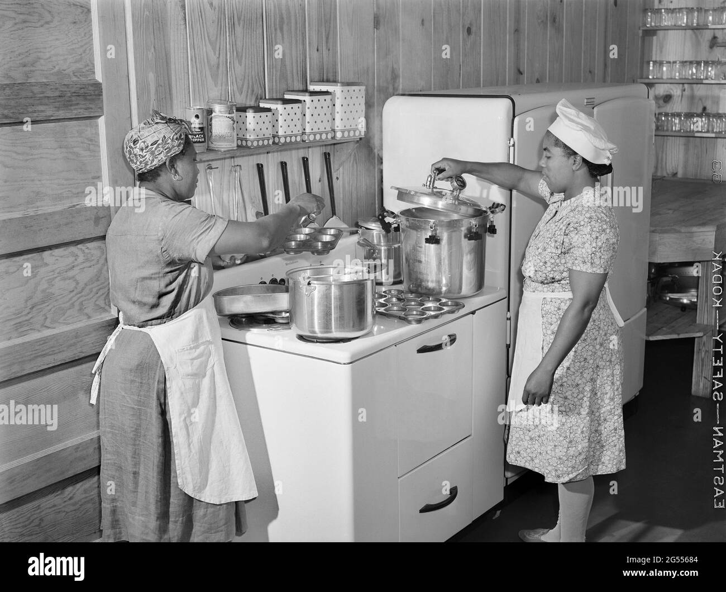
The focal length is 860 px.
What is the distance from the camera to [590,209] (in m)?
2.59

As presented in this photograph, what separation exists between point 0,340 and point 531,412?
165 cm

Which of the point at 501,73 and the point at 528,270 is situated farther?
the point at 501,73

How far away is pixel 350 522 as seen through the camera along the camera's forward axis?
94.2 inches

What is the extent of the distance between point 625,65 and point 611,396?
350 centimetres

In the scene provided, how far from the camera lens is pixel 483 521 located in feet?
10.3

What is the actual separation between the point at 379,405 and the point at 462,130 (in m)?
1.16

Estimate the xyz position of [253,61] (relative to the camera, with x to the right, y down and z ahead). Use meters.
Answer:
(-0.36, -0.78, 2.83)

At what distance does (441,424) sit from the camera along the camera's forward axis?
2.75 meters

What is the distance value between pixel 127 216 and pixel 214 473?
2.46 feet

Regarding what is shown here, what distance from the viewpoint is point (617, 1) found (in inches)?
211

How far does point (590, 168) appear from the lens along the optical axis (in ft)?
8.65

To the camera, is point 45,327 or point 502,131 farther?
point 502,131

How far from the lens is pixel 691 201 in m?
4.91

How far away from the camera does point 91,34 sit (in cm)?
232

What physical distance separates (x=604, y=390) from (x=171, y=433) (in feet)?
4.56

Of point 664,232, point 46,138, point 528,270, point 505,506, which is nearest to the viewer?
point 46,138

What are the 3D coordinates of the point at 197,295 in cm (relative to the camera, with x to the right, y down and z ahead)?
(-45, 0, 234)

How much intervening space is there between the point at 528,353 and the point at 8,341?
5.18 ft

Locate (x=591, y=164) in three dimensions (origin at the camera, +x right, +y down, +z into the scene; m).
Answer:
(0.70, -0.40, 2.63)

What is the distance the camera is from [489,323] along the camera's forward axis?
2.96m

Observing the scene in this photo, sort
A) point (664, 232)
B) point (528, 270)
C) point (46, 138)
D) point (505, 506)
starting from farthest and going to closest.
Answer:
1. point (664, 232)
2. point (505, 506)
3. point (528, 270)
4. point (46, 138)

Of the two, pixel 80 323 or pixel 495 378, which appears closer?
pixel 80 323
